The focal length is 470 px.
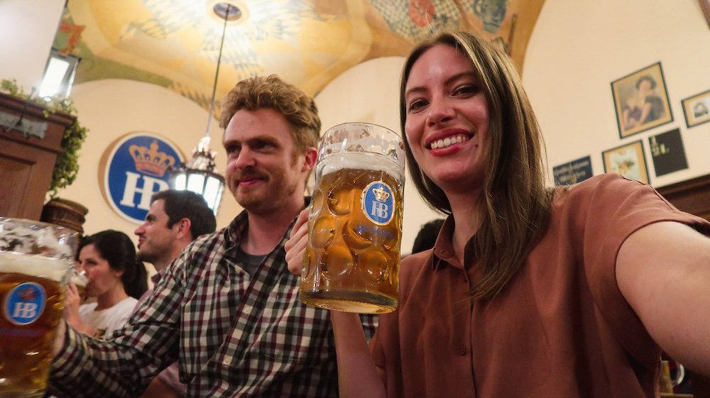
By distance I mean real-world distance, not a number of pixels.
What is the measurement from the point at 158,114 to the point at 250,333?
22.7 feet

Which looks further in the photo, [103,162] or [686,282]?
[103,162]

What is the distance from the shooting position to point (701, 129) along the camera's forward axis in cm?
306

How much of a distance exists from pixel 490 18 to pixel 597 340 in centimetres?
448

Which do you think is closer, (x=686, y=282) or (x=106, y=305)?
(x=686, y=282)

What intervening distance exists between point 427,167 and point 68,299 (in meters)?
1.16

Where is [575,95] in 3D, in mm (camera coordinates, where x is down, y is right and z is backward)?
(-850, 1808, -3857)

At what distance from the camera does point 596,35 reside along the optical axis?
3799 millimetres

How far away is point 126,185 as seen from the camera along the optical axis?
677cm

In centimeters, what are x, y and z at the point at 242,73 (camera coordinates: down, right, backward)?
(-189, -169, -708)

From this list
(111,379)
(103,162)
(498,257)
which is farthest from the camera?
(103,162)

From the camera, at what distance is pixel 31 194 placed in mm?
2904

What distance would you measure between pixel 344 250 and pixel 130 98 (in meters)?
7.49

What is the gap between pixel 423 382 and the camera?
903mm

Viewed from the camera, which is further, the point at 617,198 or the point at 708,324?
the point at 617,198

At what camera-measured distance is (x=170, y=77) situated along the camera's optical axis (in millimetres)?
7305

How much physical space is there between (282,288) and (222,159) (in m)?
7.02

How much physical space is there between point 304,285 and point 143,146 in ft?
23.2

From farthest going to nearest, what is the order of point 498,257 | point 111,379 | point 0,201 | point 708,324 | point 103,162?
point 103,162, point 0,201, point 111,379, point 498,257, point 708,324

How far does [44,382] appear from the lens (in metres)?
0.70

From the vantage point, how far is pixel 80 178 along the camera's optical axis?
6.41 m

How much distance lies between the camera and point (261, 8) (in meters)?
5.99

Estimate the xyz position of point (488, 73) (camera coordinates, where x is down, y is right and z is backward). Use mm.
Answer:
(-264, 281, -986)
